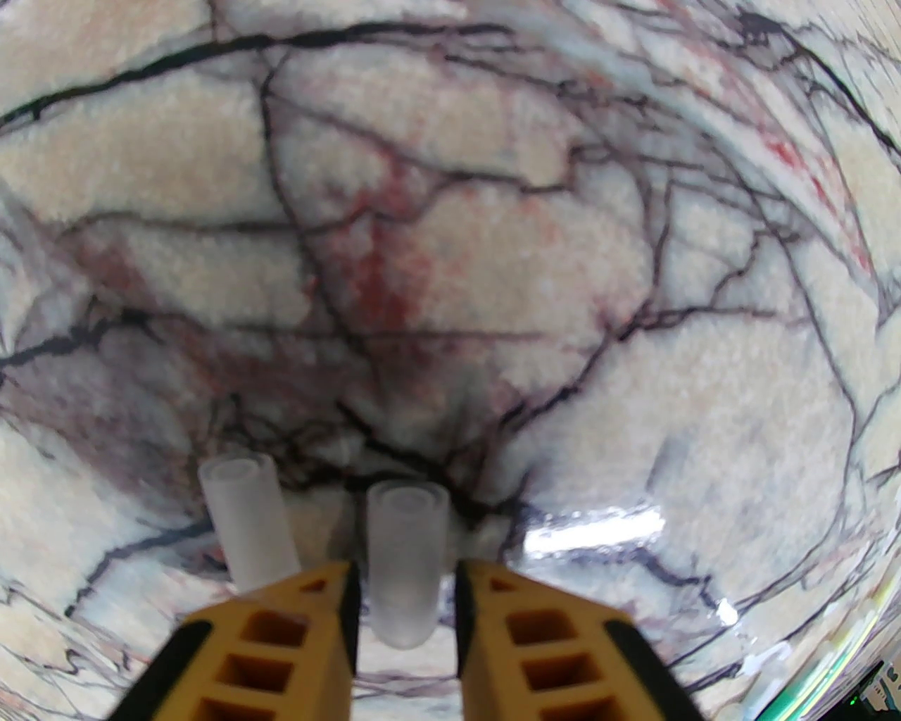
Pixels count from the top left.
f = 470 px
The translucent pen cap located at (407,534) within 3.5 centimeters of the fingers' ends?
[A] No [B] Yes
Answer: B
